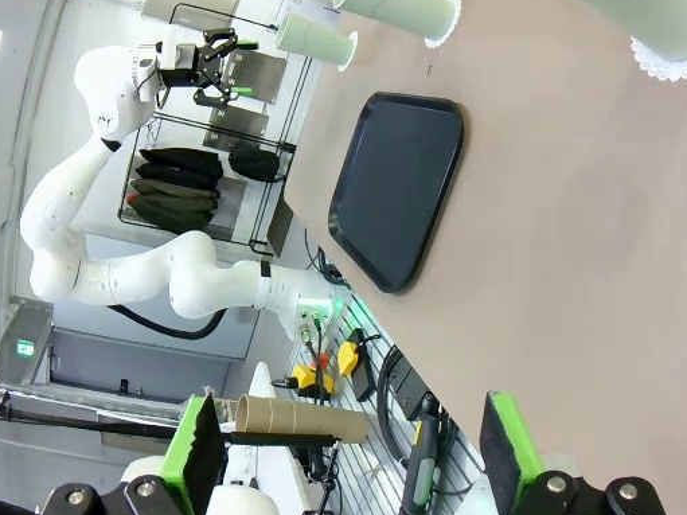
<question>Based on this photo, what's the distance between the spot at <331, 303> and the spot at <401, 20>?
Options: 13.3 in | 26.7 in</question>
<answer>26.7 in</answer>
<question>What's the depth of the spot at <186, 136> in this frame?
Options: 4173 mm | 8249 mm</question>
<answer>4173 mm</answer>
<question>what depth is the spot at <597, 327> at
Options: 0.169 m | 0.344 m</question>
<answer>0.344 m</answer>
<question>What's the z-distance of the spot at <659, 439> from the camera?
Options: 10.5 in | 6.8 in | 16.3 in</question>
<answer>10.5 in</answer>
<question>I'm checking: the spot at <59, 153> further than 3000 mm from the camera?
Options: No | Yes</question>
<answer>Yes</answer>
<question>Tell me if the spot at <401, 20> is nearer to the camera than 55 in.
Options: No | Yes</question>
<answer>Yes</answer>
